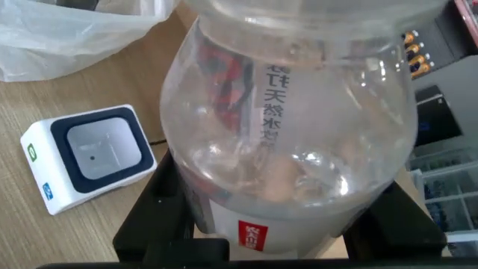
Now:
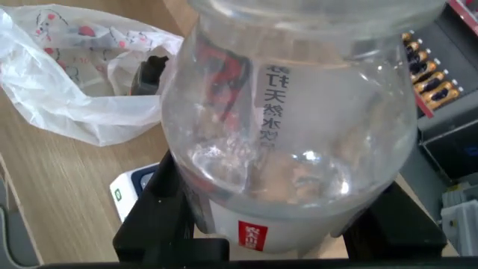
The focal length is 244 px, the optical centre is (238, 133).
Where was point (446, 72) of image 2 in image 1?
[421, 45]
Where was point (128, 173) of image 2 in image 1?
[48, 121]
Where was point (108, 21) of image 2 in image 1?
out of view
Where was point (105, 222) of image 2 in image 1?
[13, 188]
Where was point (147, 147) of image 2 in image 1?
[85, 89]
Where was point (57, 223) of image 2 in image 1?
out of view
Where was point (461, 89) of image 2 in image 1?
[432, 64]
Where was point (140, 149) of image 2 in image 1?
[74, 91]
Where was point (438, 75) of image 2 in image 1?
[413, 47]
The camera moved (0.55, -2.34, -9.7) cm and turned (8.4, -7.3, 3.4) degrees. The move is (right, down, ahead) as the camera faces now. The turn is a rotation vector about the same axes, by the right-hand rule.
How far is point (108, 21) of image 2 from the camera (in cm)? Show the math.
Match in image 1: out of view, so can't triangulate
Depth ~ 43.6 cm
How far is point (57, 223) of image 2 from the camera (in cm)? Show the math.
Match in image 1: out of view, so can't triangulate
Depth ~ 31.3 cm
